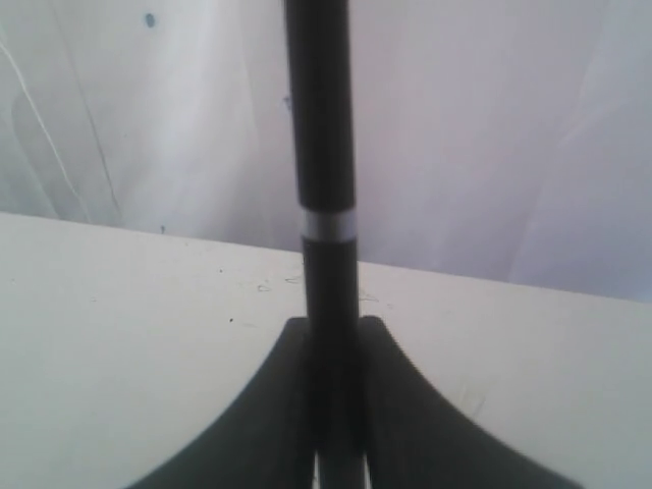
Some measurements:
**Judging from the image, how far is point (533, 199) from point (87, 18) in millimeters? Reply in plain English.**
383 millimeters or so.

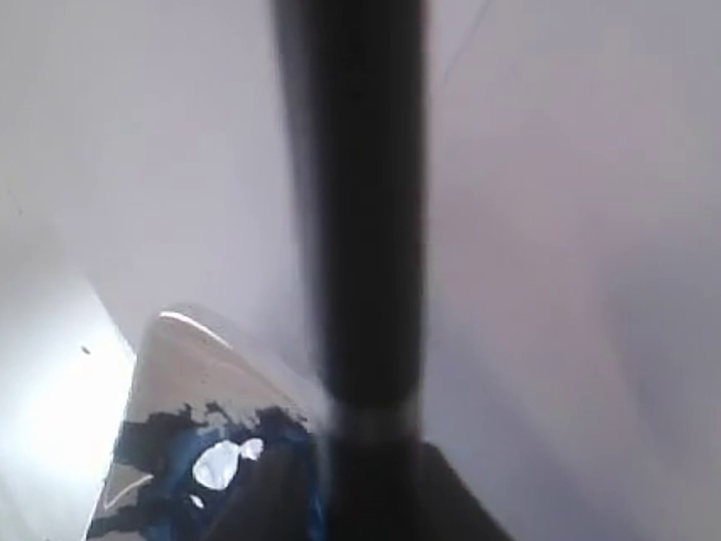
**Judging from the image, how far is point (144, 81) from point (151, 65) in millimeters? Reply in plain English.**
7 millimeters or so.

